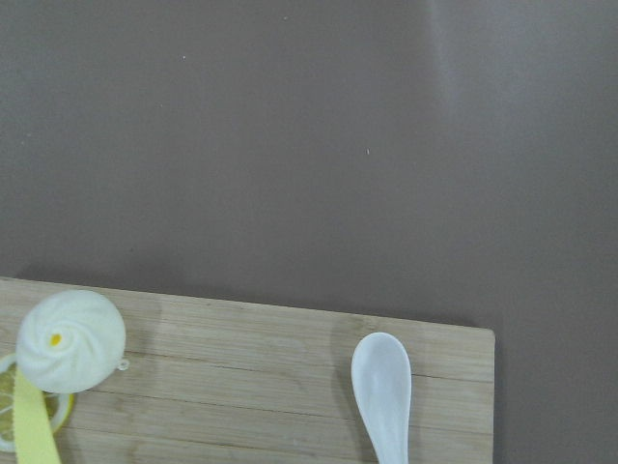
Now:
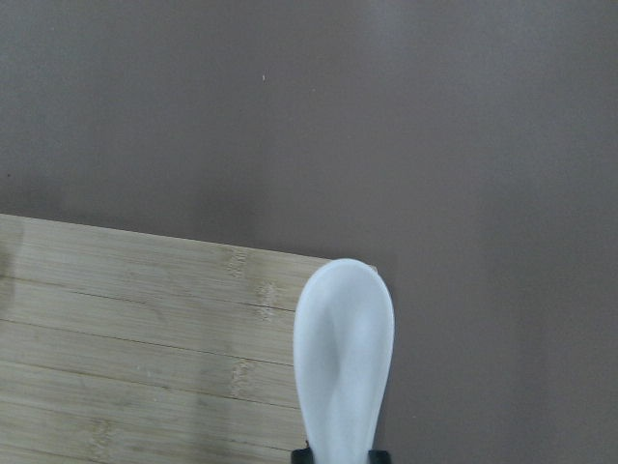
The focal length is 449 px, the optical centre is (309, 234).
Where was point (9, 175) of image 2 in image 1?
[133, 250]
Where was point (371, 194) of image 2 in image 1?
[477, 261]
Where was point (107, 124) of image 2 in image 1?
[225, 199]
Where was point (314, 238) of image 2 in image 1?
[429, 304]
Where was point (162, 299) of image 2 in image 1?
[301, 369]
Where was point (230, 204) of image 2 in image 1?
[349, 274]
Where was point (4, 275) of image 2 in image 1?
[145, 353]
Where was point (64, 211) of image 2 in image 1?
[191, 284]
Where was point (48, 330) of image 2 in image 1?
[194, 404]
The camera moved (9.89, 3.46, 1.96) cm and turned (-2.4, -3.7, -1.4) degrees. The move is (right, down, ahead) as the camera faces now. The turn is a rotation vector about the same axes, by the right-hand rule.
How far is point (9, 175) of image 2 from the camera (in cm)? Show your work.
Match in image 1: (133, 250)
Lens distortion: small
Corrected for the turn = (133, 250) rotated by (2.4, 3.7, 1.4) degrees = (166, 227)
Shift in x = 166 - 9 = 157 px
Pixels from centre = 166 - 309 = -143 px
Depth = (focal length * move right - pixels from centre * move ahead) / shift = (449 * 9.89 - (-143) * 1.96) / 157 = (4440.61 - (-280.28)) / 157 = 4720.89 / 157 = 30.1 cm
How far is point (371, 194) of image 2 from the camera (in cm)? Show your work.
Match in image 1: (477, 261)
Lens distortion: small
Corrected for the turn = (477, 261) rotated by (2.4, 3.7, 1.4) degrees = (510, 247)
Shift in x = 510 - 371 = 139 px
Pixels from centre = 510 - 309 = 201 px
Depth = (focal length * move right - pixels from centre * move ahead) / shift = (449 * 9.89 - 201 * 1.96) / 139 = (4440.61 - 393.96) / 139 = 4046.65 / 139 = 29.1 cm
